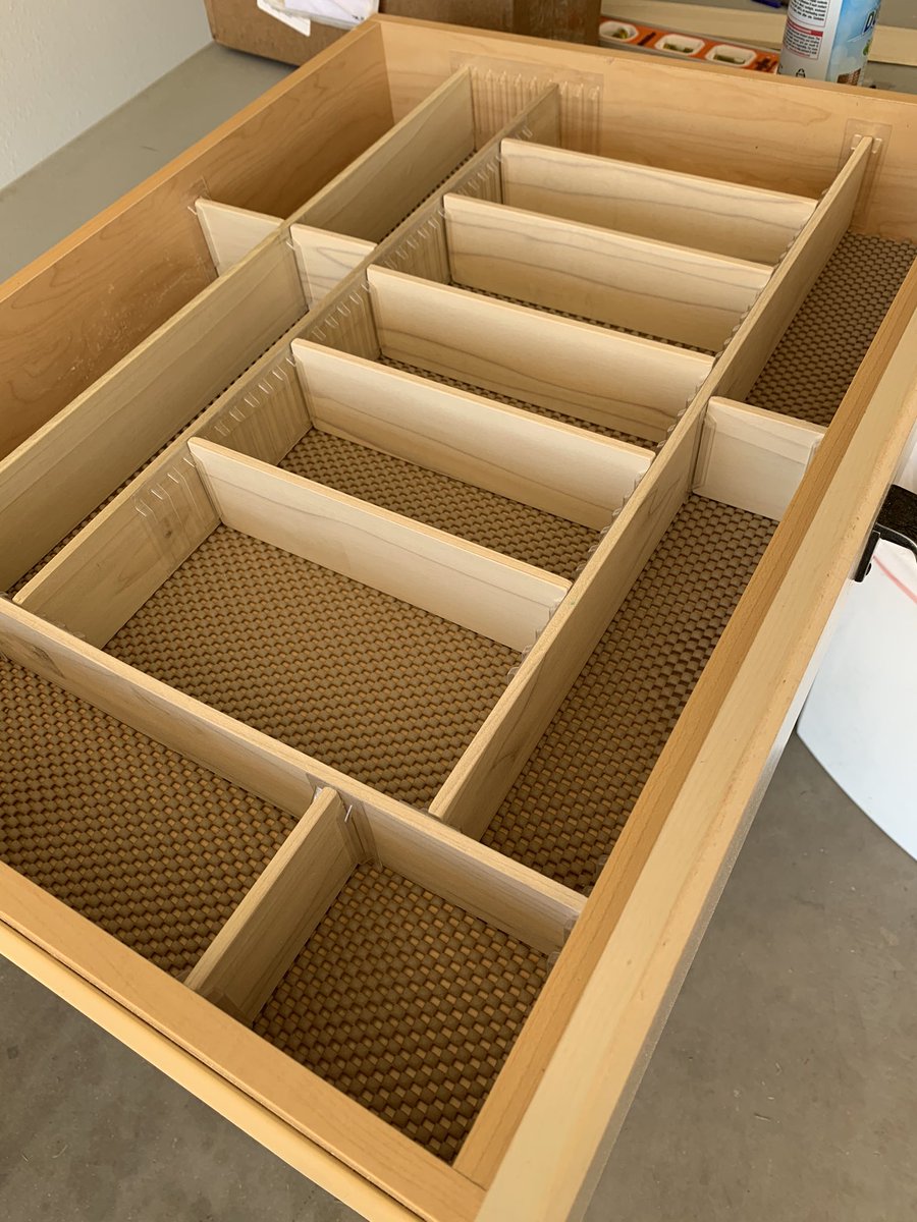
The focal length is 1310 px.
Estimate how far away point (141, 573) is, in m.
0.613
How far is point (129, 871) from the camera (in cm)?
53.6
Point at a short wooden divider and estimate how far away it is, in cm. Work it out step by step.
Location: (383, 549)
Edge pixels: (189, 446), (548, 618)
Size in pixels = √((548 − 189)² + (618 − 446)²) = 398 px
Actual size ≈ 18.0 cm
Depth = focal length × actual size ÷ size in pixels = 1310 × 18.0 ÷ 398 = 59.2 cm
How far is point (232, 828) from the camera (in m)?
0.546
